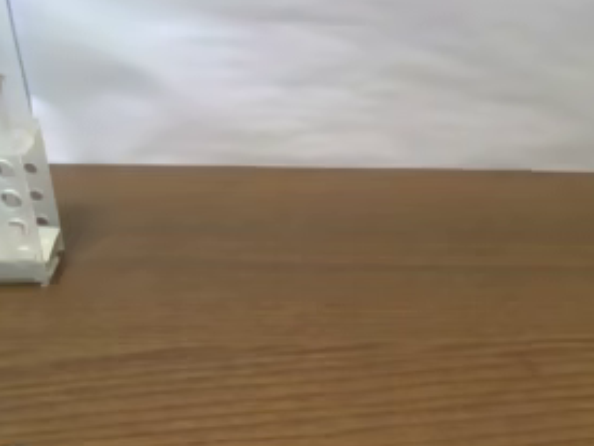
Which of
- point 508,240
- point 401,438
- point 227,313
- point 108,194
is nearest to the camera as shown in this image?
point 401,438

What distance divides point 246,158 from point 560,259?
11.25 inches

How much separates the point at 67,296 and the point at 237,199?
167mm

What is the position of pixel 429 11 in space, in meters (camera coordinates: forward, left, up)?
(0.575, -0.108, 0.170)

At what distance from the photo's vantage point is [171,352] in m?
0.41

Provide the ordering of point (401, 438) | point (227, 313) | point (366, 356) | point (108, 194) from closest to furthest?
1. point (401, 438)
2. point (366, 356)
3. point (227, 313)
4. point (108, 194)

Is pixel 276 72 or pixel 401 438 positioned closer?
pixel 401 438

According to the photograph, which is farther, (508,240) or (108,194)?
(108,194)

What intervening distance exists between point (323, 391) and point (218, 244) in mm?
174

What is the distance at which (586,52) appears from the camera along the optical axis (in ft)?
1.93

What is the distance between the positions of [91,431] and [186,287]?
13.4 cm

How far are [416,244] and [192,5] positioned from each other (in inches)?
10.07

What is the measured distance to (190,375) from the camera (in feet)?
1.26

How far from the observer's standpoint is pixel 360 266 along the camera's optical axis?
486mm

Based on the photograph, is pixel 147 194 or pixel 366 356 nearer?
pixel 366 356

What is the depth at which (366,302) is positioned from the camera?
0.45 metres

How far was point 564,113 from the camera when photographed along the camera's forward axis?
61.4 cm

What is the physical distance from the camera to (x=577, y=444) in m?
0.33

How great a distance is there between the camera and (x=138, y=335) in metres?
0.42

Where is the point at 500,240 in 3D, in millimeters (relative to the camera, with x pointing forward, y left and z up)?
(522, -155, -13)

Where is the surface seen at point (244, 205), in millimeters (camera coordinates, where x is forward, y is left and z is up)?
(570, 40, 13)

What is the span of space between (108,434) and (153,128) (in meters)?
0.33

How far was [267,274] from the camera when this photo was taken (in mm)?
478
